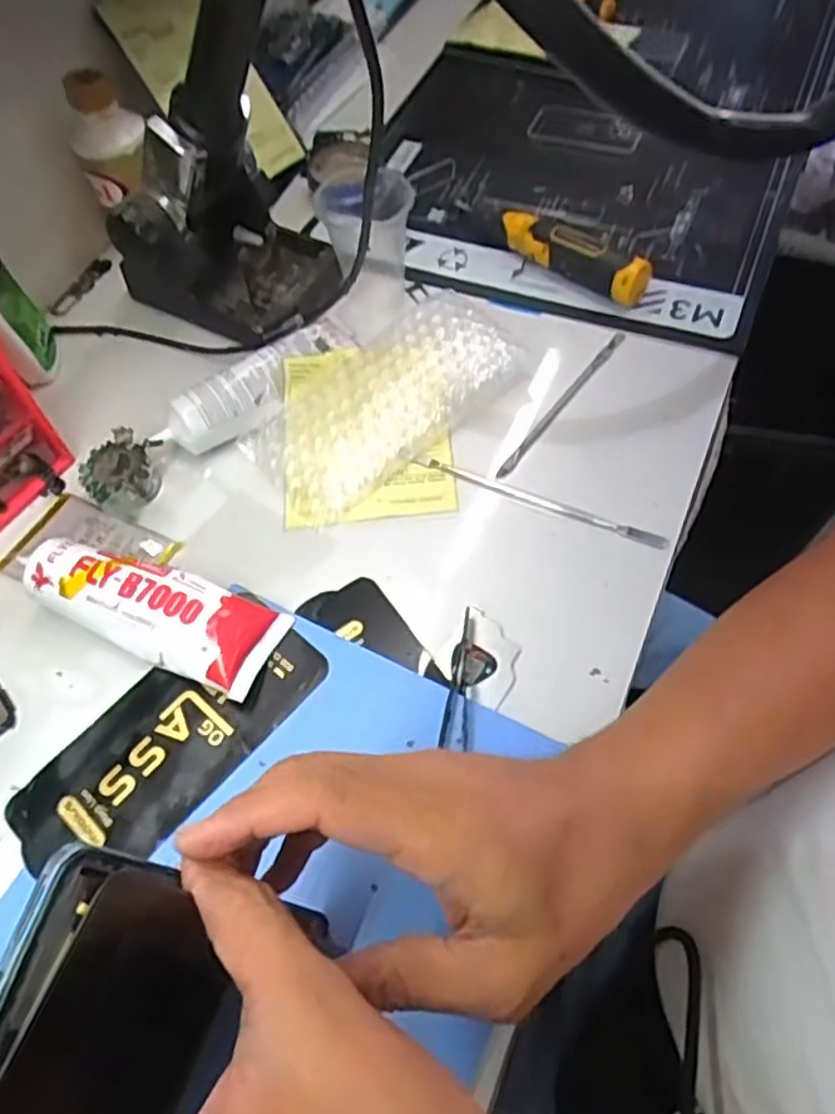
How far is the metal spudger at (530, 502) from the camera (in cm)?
44.2
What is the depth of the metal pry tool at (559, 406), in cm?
48.2
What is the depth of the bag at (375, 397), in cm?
47.6
